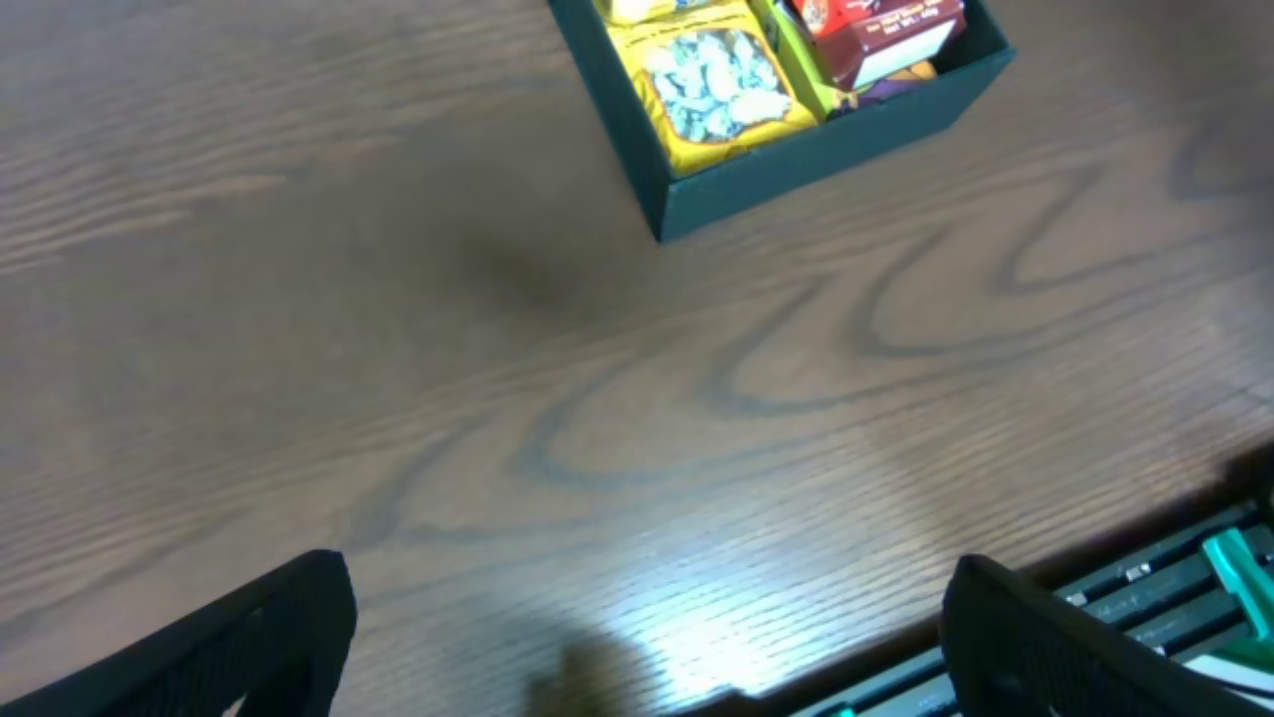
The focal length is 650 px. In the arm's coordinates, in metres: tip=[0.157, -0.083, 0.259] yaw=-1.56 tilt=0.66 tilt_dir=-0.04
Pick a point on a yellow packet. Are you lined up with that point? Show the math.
Yellow packet: at (713, 88)
Spot straight below the gripper: (621, 517)
Error right in the image ≈ 0.049 m
Error up in the image ≈ 0.240 m
Image right, in the arm's axes = (cos(yaw), sin(yaw)) = (cos(-1.56), sin(-1.56)) = (0.011, -1.000)
Image up, in the arm's axes = (-sin(yaw), cos(yaw)) = (1.000, 0.011)
Move = error right * image right + error up * image up = 0.049 * (0.011, -1.000) + 0.240 * (1.000, 0.011) = (0.241, -0.046) m
New position = tip + move = (0.157, -0.083) + (0.241, -0.046) = (0.398, -0.129) m
Distance to move = sqrt(0.241^2 + (-0.046)^2) = 0.245 m
Lined up (within 0.02 m)? 0.245 >= 0.02, so no
